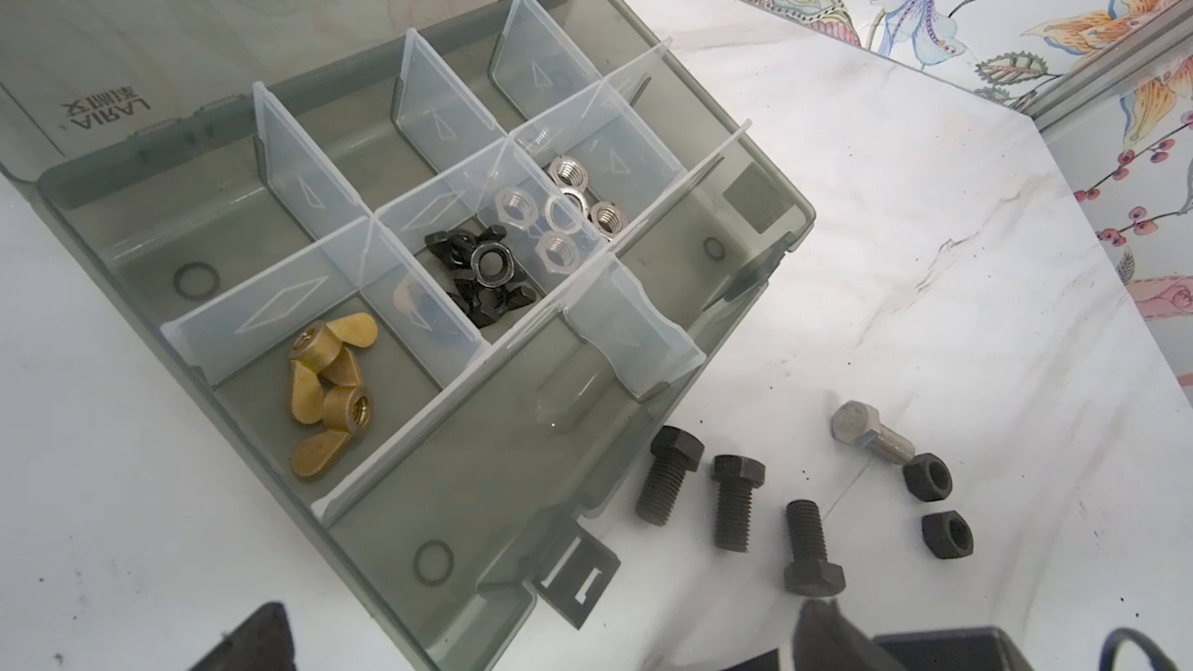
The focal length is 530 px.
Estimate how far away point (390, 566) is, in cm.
19.8
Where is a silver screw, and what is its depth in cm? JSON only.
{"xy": [858, 427], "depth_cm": 30.3}
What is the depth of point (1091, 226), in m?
0.648
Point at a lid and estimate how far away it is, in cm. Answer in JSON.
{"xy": [83, 8], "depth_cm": 23.4}
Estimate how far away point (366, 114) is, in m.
0.257
